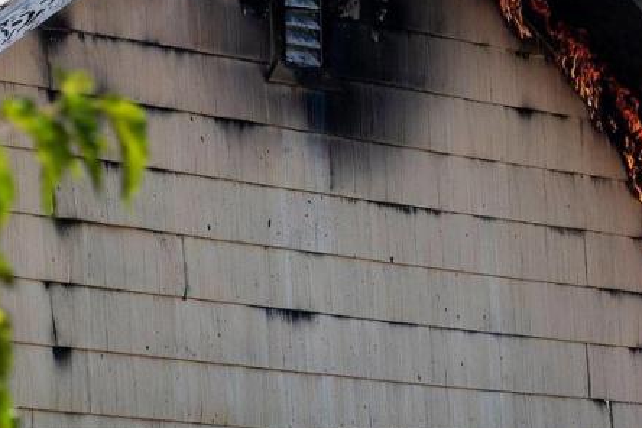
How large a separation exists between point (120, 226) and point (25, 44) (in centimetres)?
103

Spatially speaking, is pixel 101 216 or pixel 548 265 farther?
pixel 548 265

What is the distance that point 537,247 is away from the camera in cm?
2392

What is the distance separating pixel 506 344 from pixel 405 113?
4.58 feet

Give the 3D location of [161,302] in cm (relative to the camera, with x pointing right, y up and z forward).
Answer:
(-73, -41, 2068)

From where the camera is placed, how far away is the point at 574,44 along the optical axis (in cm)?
2453

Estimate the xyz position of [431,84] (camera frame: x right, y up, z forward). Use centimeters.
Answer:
(57, 67, 2326)

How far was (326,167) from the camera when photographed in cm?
2222

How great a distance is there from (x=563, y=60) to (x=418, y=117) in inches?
65.3

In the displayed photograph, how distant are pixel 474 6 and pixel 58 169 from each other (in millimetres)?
16683

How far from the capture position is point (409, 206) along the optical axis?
900 inches

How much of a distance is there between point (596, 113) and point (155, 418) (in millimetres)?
4947

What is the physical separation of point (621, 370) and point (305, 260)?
3.08 metres

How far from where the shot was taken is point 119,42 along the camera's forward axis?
20.7 meters

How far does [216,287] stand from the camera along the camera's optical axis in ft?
69.4

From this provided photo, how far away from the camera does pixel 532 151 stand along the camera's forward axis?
79.1 ft

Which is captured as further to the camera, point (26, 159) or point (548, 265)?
point (548, 265)

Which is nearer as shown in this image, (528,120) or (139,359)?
(139,359)

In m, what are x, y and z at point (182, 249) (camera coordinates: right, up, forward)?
(-0.64, -0.16, 20.93)

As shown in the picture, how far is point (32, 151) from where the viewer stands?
2039 centimetres

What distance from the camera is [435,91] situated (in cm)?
2329
